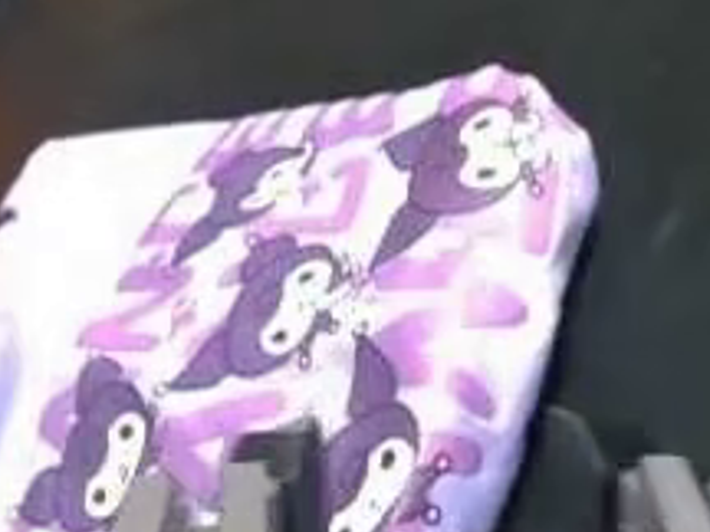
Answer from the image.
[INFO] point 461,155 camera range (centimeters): 25.9
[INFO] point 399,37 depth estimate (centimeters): 39.5
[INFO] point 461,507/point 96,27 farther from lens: point 96,27
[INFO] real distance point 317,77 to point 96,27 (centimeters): 24.7
